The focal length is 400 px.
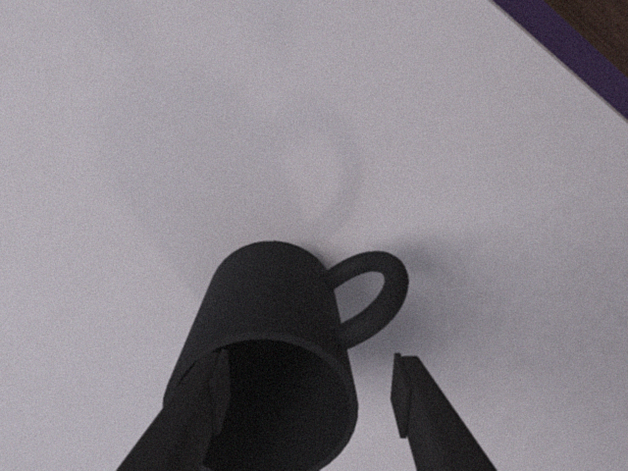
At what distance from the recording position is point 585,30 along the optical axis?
32.16 inches

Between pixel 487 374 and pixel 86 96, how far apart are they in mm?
269

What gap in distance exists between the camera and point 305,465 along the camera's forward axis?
15.7 cm

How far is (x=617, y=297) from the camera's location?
9.39 inches

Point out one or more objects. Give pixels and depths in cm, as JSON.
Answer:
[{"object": "mug", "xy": [280, 378], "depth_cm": 21.1}]

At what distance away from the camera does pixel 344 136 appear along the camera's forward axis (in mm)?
198

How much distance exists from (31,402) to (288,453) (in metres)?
0.175

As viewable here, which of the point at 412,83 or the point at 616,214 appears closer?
the point at 412,83

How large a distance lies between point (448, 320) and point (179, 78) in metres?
0.194

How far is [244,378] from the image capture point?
0.679 ft

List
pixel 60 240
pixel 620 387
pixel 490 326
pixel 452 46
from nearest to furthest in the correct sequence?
pixel 452 46, pixel 60 240, pixel 490 326, pixel 620 387

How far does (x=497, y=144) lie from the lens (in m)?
0.204

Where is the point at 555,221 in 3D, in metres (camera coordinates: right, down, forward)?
(0.132, -0.008, 0.220)

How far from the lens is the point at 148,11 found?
176 millimetres

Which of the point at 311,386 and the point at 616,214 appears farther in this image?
the point at 616,214

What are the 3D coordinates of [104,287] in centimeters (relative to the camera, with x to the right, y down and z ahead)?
(-11.3, 2.8, 21.8)

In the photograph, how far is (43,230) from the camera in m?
0.206

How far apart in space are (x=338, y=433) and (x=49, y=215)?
174 millimetres
